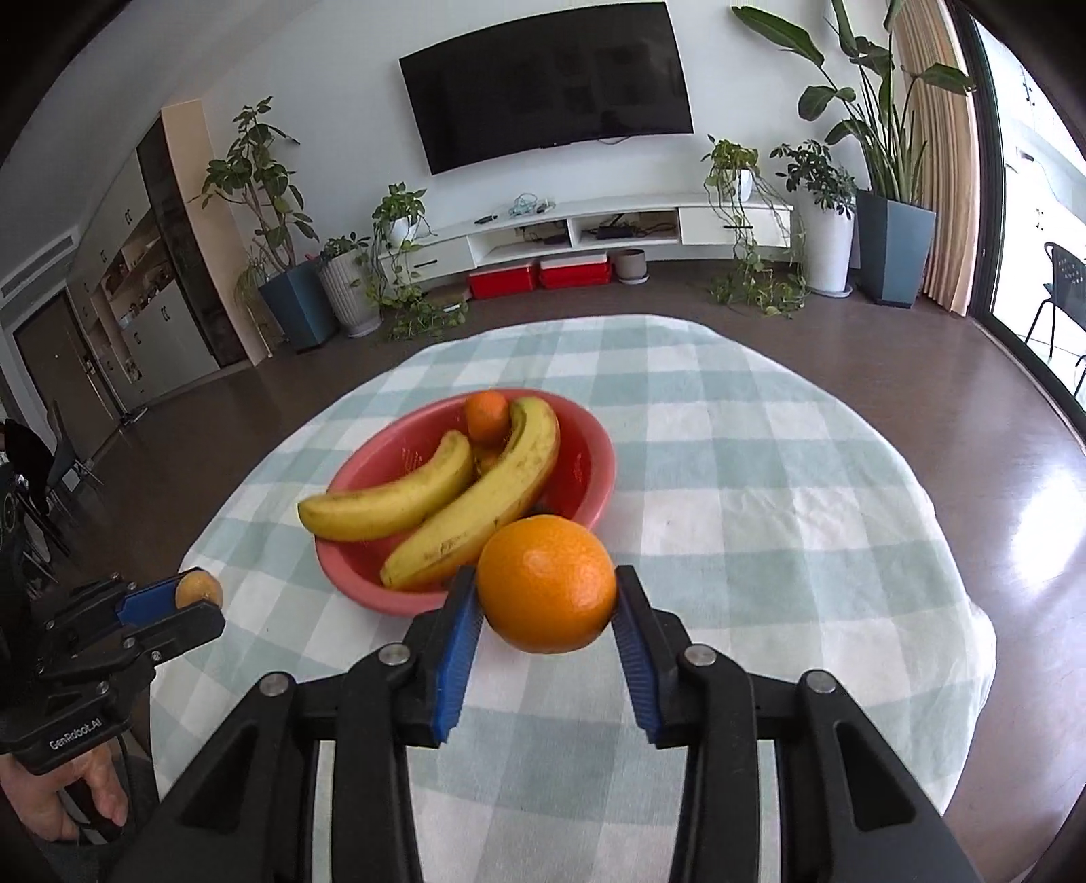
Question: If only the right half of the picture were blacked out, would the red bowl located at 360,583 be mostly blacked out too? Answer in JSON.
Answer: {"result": "no"}

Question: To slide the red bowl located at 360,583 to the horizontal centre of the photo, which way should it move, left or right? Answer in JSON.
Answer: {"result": "right"}

